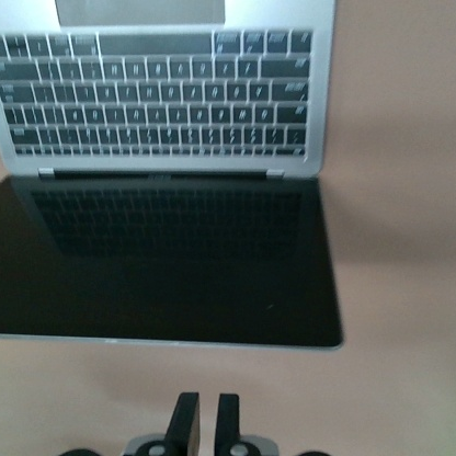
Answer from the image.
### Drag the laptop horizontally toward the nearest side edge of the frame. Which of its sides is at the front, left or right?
Left

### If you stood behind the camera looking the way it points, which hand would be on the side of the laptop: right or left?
Left

